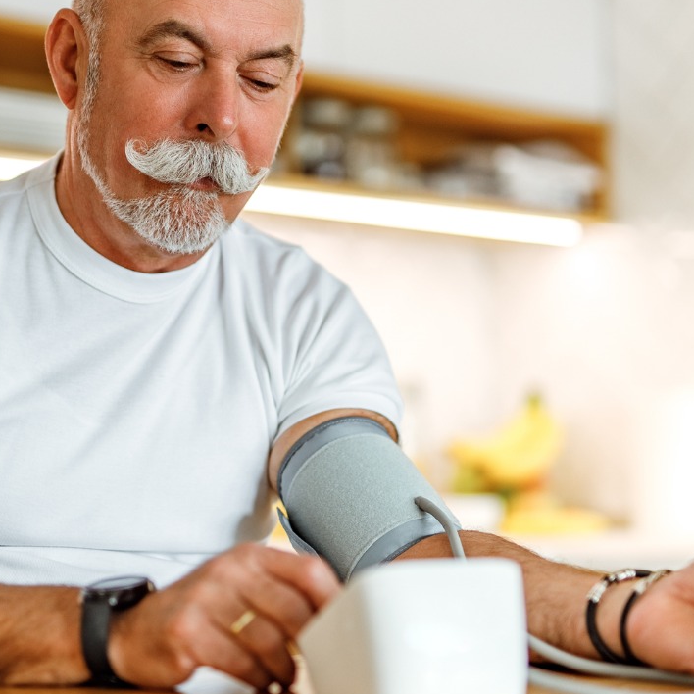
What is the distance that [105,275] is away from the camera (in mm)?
1382

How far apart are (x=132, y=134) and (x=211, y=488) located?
0.36 meters

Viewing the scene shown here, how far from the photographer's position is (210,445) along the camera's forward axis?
1348 mm

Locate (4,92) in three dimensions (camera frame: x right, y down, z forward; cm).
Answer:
(-69, -51, 264)

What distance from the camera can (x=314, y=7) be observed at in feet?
10.1

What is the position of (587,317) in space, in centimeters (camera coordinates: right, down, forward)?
(64, -8, 360)

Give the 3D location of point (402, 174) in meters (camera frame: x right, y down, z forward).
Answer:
(0.14, -0.44, 3.40)

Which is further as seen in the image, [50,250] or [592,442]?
[592,442]

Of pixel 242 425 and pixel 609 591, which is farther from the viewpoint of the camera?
pixel 242 425

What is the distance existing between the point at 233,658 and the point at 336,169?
2.36m

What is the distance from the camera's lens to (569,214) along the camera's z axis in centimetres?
344

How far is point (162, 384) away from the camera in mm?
1351

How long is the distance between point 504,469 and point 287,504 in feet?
7.03

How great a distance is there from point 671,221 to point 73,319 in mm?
2354

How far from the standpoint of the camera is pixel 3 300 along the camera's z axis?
1.31 m

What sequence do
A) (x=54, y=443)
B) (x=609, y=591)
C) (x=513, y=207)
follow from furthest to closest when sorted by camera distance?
(x=513, y=207), (x=54, y=443), (x=609, y=591)

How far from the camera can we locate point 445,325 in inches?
146

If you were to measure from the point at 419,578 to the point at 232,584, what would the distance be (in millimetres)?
146

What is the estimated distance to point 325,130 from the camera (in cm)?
317

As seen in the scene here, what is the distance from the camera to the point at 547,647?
0.87 m

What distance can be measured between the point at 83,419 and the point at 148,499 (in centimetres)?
10

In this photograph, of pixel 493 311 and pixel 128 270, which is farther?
pixel 493 311

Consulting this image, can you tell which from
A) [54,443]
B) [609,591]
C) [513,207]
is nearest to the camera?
[609,591]
